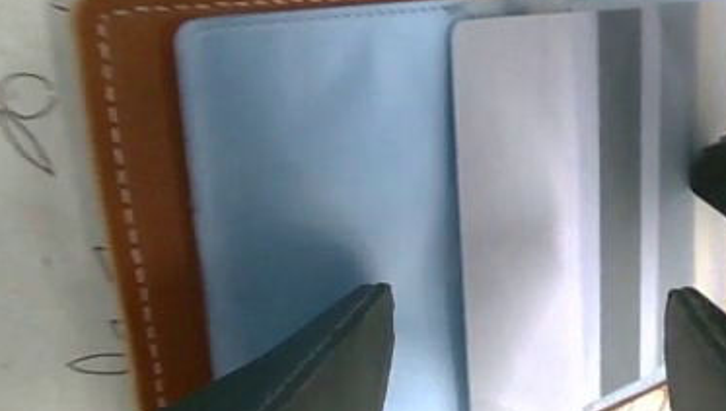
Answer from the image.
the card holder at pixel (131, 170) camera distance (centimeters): 13.6
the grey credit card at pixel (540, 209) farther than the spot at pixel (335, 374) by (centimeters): 5.8
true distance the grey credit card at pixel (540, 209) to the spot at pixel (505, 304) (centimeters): 2.1
